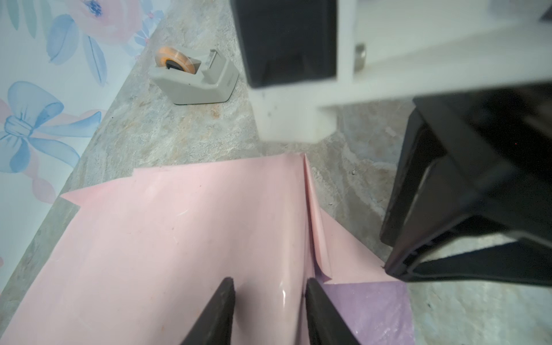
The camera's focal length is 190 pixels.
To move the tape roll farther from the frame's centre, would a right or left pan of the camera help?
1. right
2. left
1
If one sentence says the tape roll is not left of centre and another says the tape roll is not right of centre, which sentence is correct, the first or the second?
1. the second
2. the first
1
